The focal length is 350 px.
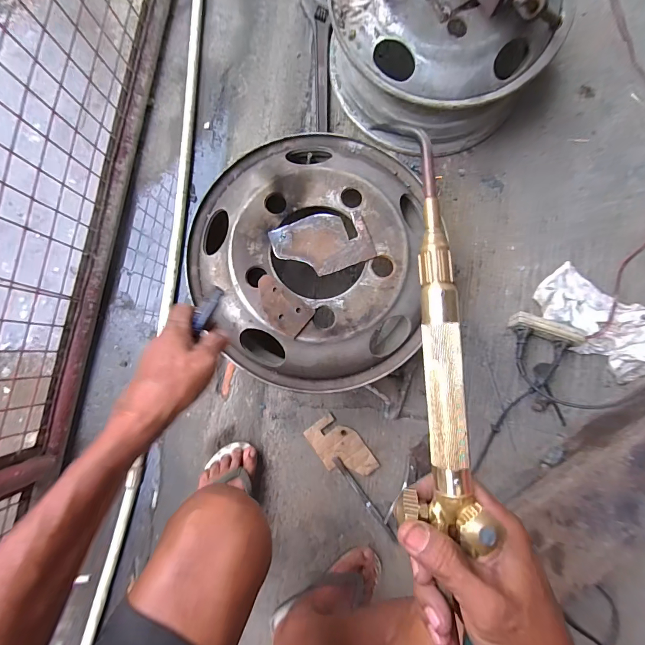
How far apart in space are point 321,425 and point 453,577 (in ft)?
1.732

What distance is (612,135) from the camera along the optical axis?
787mm

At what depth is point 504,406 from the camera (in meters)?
0.741

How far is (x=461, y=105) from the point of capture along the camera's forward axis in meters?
0.627

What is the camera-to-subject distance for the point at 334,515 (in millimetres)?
731

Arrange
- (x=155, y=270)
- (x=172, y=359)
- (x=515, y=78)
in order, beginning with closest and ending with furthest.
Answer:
(x=172, y=359) → (x=515, y=78) → (x=155, y=270)

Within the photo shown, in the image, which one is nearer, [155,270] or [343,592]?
[343,592]

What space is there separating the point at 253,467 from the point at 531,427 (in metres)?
0.579

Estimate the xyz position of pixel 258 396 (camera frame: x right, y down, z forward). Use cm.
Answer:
(-13.6, 15.6, 75.1)

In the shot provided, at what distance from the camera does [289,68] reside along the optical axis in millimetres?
809

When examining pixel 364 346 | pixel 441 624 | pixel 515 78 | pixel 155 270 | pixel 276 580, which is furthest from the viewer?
pixel 155 270

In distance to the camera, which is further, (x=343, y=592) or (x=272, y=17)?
(x=272, y=17)

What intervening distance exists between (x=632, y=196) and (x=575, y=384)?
0.436m

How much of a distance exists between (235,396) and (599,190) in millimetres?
915

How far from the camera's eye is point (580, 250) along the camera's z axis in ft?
2.536

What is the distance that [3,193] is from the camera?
1.744 feet

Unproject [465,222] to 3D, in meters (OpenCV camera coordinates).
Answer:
(0.314, -0.220, 0.775)

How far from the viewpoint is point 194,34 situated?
0.821 meters

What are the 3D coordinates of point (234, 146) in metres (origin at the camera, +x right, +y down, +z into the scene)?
(-0.197, -0.395, 0.794)

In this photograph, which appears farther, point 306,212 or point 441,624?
point 306,212

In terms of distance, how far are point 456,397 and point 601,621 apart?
0.855 metres

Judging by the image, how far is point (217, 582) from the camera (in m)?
0.278

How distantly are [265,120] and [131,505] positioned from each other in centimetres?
87.1
